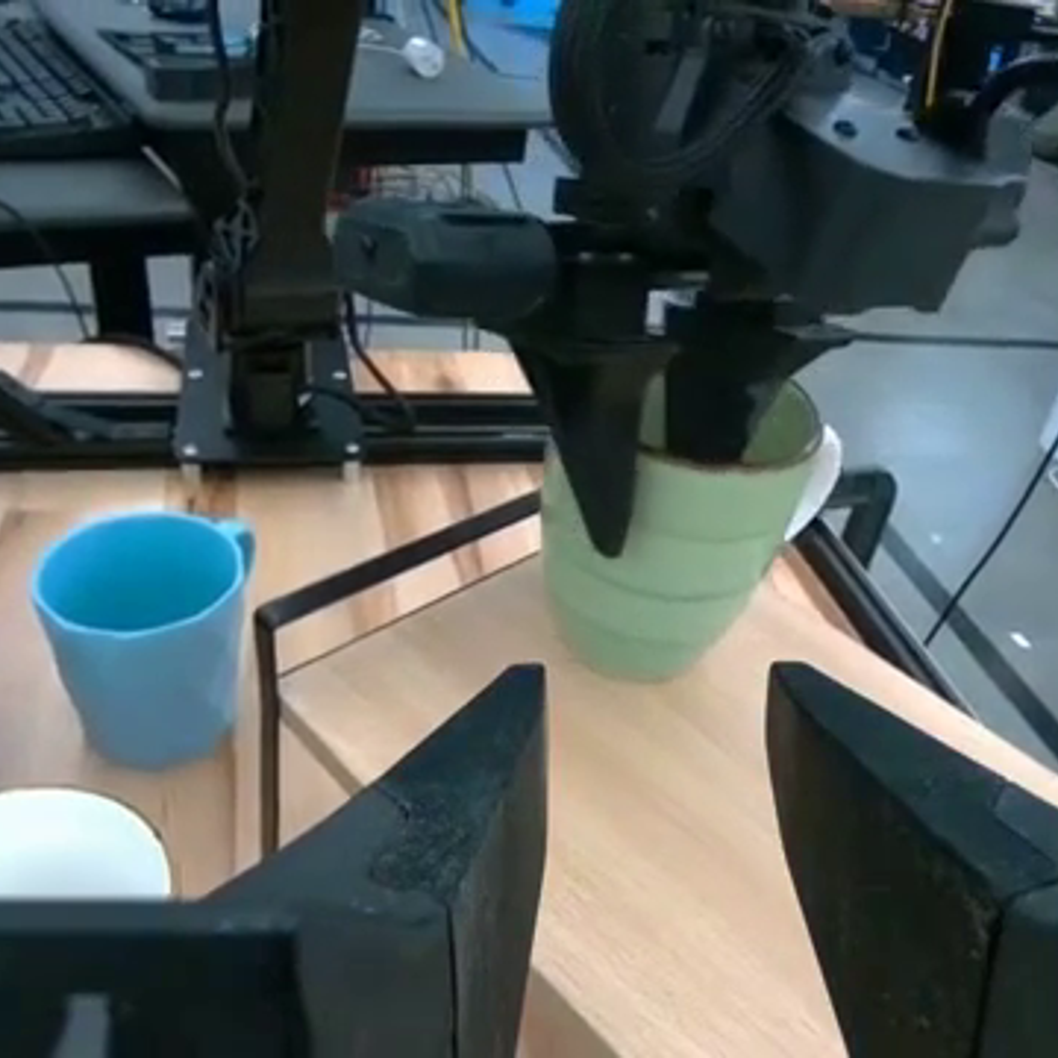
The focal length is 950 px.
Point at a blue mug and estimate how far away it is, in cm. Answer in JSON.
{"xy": [136, 589], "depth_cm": 47.1}
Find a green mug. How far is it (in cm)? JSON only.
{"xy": [648, 603], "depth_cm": 32.1}
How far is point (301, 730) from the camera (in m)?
0.316
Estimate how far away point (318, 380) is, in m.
0.716
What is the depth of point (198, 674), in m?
0.436
